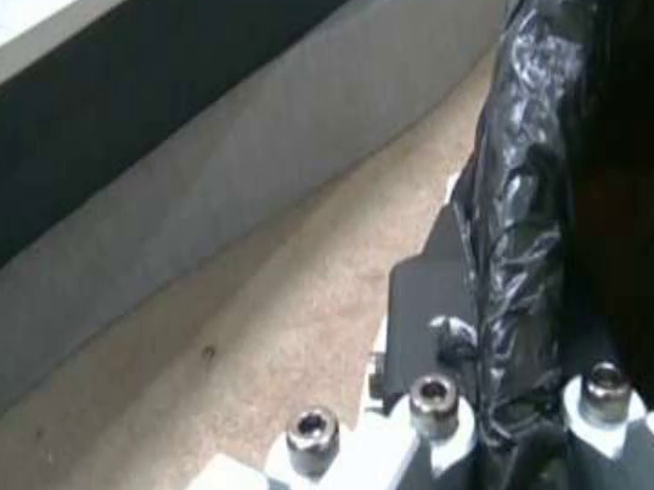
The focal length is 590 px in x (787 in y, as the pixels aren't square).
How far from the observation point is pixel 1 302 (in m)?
0.723

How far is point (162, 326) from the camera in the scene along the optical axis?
30.34 inches

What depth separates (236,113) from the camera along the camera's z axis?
75.8 centimetres

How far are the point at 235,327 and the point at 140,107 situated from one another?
0.697 ft

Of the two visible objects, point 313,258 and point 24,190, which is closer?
point 24,190

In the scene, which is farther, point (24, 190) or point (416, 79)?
point (416, 79)

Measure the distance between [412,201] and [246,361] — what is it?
0.854 ft

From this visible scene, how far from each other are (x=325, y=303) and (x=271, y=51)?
0.779 ft

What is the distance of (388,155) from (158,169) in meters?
0.310

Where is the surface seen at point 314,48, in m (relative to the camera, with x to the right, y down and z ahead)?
(-0.014, -0.187, 0.772)

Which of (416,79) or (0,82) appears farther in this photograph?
(416,79)

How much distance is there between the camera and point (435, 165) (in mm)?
804

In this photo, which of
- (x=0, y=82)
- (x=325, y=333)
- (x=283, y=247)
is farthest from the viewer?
(x=283, y=247)

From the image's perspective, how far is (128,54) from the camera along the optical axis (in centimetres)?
61.6

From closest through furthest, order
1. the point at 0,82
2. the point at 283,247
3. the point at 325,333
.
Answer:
the point at 0,82 < the point at 325,333 < the point at 283,247

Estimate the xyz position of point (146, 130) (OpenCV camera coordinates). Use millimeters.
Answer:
(-187, -90, 660)

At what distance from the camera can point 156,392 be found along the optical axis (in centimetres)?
70.0

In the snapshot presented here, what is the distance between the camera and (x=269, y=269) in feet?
2.540

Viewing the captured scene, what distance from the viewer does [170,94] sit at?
666 millimetres

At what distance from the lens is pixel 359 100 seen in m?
0.830

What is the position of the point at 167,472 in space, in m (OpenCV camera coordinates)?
(-0.158, 0.172, 0.622)

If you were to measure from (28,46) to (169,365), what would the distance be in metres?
0.305

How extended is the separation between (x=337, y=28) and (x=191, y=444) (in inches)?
16.47
